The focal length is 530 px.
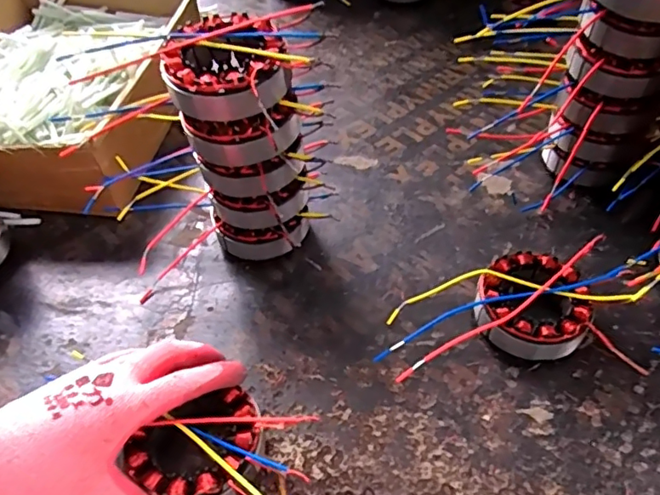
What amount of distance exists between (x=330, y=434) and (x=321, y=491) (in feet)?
0.13

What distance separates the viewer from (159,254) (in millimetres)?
507

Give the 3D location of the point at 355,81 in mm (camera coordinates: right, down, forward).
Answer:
(34, -214, 687)

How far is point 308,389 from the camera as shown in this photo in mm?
407

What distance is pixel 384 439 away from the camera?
1.239 feet

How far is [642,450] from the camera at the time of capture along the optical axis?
14.30 inches

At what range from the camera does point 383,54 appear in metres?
0.72

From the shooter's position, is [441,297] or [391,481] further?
[441,297]

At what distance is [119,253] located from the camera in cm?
50.0

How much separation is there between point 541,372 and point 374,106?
37.4 centimetres

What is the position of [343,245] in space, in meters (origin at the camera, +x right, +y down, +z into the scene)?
(0.012, -0.002, 0.495)

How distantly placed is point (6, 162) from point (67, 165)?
58mm

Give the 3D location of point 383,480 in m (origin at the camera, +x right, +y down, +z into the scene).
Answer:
(0.036, 0.156, 0.359)

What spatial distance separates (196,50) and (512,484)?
14.74 inches

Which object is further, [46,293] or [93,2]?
[93,2]

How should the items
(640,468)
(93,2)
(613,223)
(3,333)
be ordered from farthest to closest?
1. (93,2)
2. (613,223)
3. (3,333)
4. (640,468)

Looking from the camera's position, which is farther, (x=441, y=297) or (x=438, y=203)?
(x=438, y=203)

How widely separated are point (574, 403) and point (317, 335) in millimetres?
200

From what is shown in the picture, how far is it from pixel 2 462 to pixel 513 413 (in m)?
0.32

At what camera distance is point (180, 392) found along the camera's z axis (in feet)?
1.10

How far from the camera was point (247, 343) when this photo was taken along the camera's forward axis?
17.12 inches

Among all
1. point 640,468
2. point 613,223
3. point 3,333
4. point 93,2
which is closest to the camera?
point 640,468

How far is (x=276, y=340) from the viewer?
0.44m
